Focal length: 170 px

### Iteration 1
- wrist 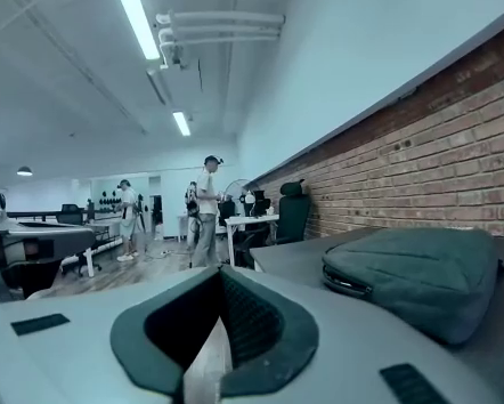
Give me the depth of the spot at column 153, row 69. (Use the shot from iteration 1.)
1.6 m


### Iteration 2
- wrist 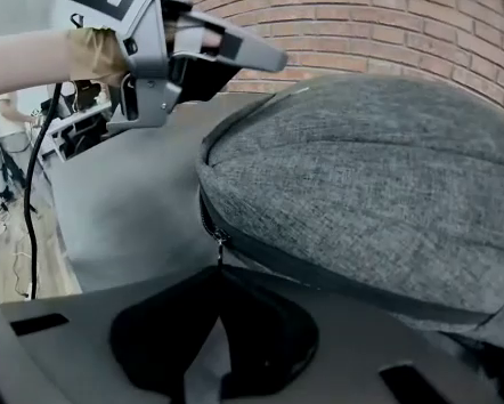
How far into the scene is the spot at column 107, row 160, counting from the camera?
0.3 m

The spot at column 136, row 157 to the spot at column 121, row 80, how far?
0.2 m

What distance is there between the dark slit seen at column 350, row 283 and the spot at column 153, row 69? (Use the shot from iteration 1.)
2.7 m

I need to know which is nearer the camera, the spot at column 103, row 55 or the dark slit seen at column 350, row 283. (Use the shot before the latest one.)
The dark slit seen at column 350, row 283


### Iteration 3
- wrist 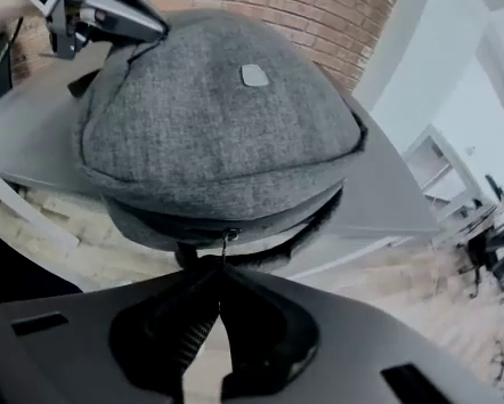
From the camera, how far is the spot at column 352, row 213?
0.2 m

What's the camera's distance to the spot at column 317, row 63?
0.7 m

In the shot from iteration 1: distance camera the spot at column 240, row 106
3.3 m

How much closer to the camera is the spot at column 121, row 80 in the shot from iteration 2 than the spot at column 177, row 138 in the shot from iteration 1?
4.1 m

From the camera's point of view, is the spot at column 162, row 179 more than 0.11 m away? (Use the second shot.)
Yep

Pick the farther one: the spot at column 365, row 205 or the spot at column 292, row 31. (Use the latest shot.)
The spot at column 292, row 31

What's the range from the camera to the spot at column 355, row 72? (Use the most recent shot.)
0.7 m

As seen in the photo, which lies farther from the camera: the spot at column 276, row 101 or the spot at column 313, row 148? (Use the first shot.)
The spot at column 276, row 101

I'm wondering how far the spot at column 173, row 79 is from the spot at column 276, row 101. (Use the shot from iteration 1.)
1.5 m

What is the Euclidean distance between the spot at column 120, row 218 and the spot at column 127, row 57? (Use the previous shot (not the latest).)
0.2 m

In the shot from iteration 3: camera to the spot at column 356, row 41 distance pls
0.6 m

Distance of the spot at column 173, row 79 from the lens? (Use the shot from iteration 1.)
1.9 m

